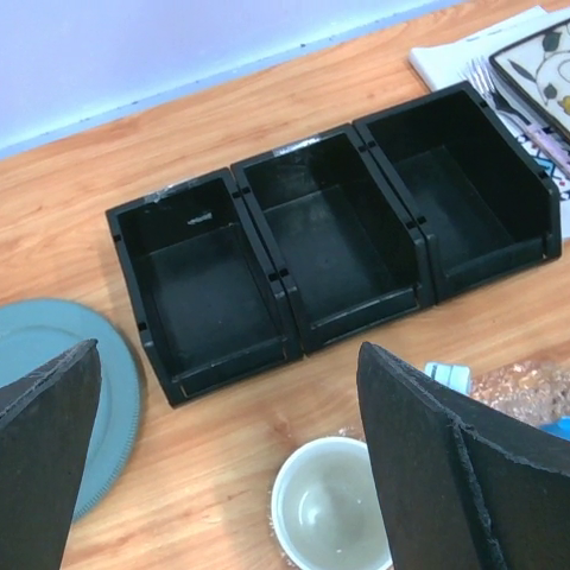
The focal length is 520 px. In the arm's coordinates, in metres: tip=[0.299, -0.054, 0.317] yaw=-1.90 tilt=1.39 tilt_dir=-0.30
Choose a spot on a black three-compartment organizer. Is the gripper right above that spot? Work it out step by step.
Black three-compartment organizer: at (322, 238)
Going straight down, the gripper lands at: (286, 490)
Gap right in the image ≈ 0.045 m
Gap up in the image ≈ 0.235 m
Image right, in the arm's axes = (cos(yaw), sin(yaw)) = (cos(-1.90), sin(-1.90)) = (-0.323, -0.946)
Image up, in the arm's axes = (-sin(yaw), cos(yaw)) = (0.946, -0.323)
Move = gap right × image right + gap up × image up = 0.045 × (-0.323, -0.946) + 0.235 × (0.946, -0.323) = (0.208, -0.118) m
Target = tip + move = (0.299, -0.054) + (0.208, -0.118) = (0.507, -0.172) m
Distance to move = √(0.208² + (-0.118)²) = 0.239 m
Lined up (within 0.02 m)? 0.239 ≥ 0.02, so no
